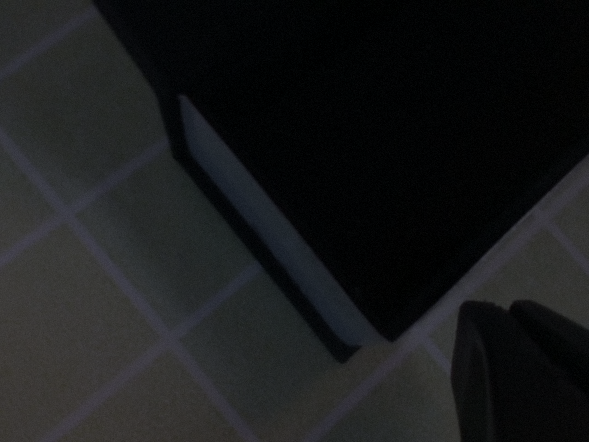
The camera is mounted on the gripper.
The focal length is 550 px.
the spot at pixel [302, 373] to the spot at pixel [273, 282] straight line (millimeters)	23
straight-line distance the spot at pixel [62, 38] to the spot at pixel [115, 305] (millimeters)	73
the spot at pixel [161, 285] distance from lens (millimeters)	137
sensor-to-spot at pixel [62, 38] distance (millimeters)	149
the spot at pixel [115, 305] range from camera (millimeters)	135
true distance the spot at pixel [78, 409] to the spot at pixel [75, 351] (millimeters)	13
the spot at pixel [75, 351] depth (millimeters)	132
